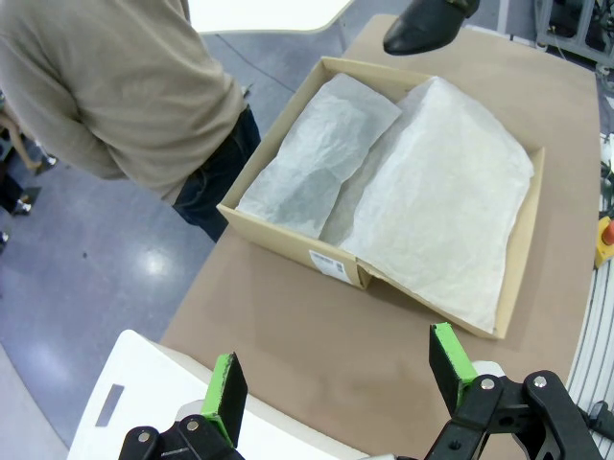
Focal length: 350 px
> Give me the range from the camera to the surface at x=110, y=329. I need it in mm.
Around 1689 mm.
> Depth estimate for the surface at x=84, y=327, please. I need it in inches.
I'd say 68 in.
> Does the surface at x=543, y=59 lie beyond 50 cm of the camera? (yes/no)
Yes.
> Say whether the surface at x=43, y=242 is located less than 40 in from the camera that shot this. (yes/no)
No.
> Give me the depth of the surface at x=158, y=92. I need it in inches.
22 in.
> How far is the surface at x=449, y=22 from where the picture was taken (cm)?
I'd estimate 48 cm.
